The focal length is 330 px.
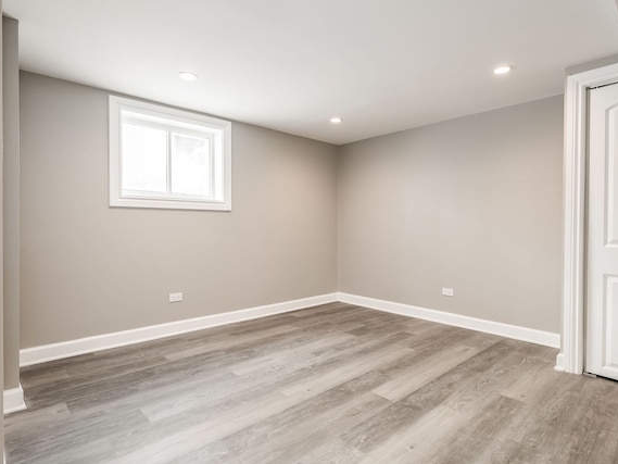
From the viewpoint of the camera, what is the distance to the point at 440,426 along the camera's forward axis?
1.92 m

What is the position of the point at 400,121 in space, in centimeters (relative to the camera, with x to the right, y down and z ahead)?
(112, -136, 406)

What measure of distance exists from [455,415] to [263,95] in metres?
3.08

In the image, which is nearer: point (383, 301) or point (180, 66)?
point (180, 66)

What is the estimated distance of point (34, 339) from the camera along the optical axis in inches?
113

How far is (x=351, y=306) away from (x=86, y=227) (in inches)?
135

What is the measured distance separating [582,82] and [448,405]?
2.65 meters

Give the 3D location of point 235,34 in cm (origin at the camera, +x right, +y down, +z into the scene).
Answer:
(-49, -133, 225)

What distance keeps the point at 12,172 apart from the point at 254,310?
2.79 meters

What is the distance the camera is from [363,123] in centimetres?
416

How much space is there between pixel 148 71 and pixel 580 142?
3.54 m

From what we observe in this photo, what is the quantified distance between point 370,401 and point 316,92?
2693 millimetres

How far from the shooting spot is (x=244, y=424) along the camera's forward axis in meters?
1.98

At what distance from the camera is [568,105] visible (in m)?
2.63

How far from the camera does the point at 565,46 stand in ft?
7.58

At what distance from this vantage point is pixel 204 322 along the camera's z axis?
3859 millimetres

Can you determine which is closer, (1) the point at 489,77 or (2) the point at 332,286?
(1) the point at 489,77

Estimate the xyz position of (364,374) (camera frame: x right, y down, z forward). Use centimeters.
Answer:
(44, 113, 263)

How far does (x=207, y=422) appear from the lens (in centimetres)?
201

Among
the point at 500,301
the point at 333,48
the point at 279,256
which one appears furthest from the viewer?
the point at 279,256

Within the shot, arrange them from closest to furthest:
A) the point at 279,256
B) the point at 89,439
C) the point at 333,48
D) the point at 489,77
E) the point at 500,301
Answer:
the point at 89,439 < the point at 333,48 < the point at 489,77 < the point at 500,301 < the point at 279,256

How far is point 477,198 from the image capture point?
3.77 meters

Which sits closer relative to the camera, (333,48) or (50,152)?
(333,48)
